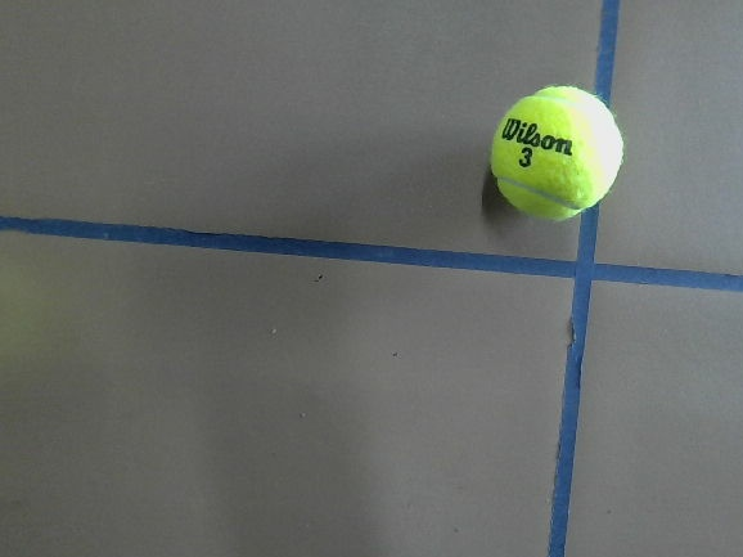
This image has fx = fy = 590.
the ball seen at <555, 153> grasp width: 7 centimetres
